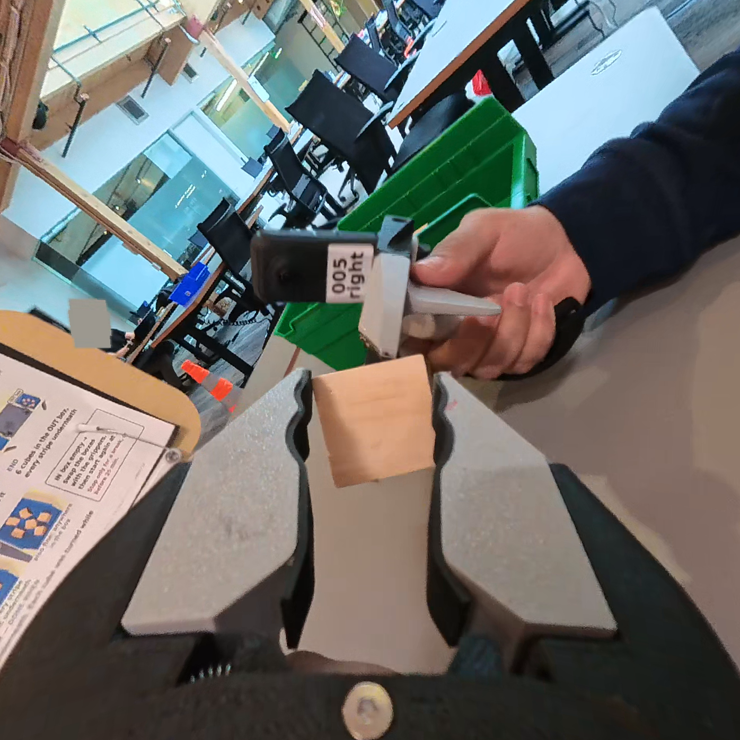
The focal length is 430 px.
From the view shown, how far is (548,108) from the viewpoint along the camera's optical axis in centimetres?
62.1

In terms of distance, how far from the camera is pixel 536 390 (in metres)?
0.312

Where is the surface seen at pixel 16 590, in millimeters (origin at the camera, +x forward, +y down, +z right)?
(327, 178, -281)

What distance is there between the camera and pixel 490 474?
8.8 centimetres

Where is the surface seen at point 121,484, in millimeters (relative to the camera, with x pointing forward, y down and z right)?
(394, 110, -232)

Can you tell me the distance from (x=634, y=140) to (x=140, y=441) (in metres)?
0.465

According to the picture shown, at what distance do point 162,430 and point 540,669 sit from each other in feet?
1.465

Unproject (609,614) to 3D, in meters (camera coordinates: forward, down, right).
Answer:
(0.060, 0.037, 0.036)

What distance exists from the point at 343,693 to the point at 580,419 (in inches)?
10.36

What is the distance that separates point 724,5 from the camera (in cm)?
197.3

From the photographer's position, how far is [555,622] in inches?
2.33

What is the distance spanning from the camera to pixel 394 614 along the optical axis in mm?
272

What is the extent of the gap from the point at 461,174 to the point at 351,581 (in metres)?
0.470

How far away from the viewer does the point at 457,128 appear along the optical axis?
50.7cm

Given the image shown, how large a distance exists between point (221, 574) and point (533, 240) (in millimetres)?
247

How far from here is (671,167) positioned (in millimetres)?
261

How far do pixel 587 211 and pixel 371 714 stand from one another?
11.53 inches

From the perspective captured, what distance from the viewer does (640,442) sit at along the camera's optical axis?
23.3 cm
